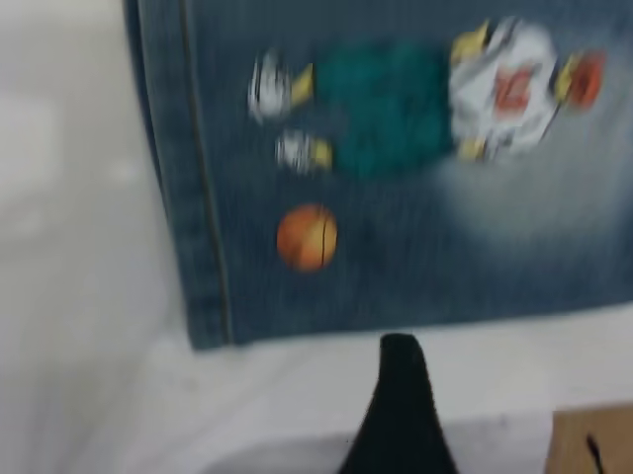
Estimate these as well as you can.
The camera's distance to the spot at [383, 221] comes out to 27.6cm.
The spot at [284, 449] appears at a camera distance of 29.7cm.
Comparing how far the spot at [22, 185] and the spot at [432, 125] are from the camera, the farther is the spot at [432, 125].
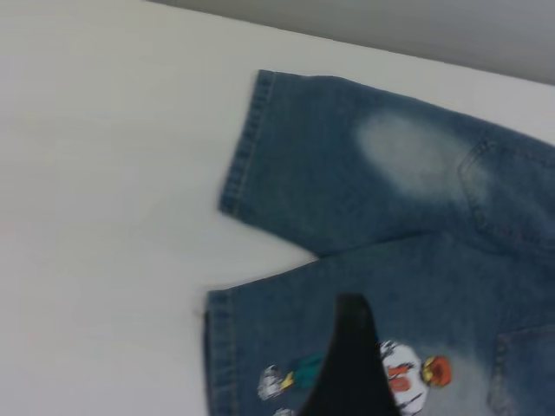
The camera's distance to the spot at [488, 204] comes out to 57.1cm.
The spot at [250, 353] appears at a camera distance of 43.1cm.
Comparing how far the spot at [380, 322] and the spot at [214, 24] are from the camera, the farther is the spot at [214, 24].
